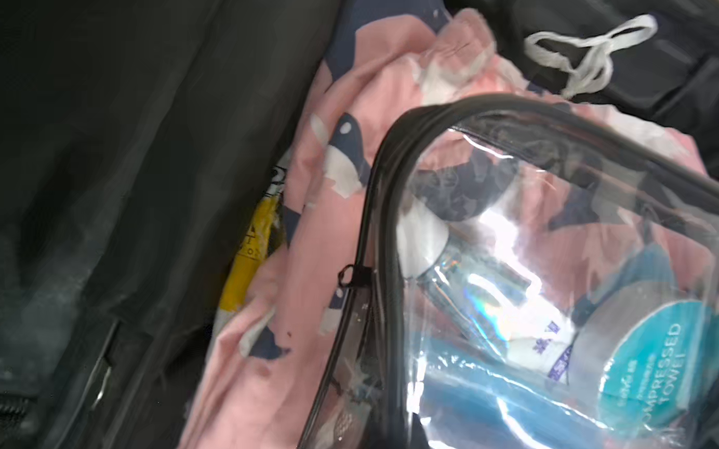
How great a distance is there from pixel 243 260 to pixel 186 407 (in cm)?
5.7

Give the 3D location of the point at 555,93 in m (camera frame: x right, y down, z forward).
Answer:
(0.144, -0.089, 0.242)

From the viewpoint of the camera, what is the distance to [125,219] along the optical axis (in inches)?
4.92

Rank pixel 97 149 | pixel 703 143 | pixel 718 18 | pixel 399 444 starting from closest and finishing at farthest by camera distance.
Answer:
pixel 399 444 → pixel 97 149 → pixel 718 18 → pixel 703 143

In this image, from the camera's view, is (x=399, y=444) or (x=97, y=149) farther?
(x=97, y=149)

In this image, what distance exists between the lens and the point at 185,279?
0.128 metres

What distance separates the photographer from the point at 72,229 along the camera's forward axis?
120 millimetres

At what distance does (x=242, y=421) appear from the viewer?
5.21 inches

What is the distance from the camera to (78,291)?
121 mm

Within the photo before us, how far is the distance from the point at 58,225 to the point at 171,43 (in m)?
0.067

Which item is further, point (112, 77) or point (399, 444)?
point (112, 77)

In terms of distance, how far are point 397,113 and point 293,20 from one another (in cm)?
5.4

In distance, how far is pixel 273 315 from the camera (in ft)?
0.462

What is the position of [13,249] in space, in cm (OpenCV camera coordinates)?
(-10.2, 0.7, 11.3)

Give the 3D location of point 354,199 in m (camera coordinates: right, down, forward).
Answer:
(-0.002, -0.009, 0.142)

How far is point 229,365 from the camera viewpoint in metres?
0.143

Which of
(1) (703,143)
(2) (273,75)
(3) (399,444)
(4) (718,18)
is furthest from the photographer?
(1) (703,143)

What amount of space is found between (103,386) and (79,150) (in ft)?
0.234

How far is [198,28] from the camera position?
132 millimetres

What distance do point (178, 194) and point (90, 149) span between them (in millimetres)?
28

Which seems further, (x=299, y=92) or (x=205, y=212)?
(x=299, y=92)

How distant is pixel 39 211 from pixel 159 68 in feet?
0.183

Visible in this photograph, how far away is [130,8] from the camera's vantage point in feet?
0.396
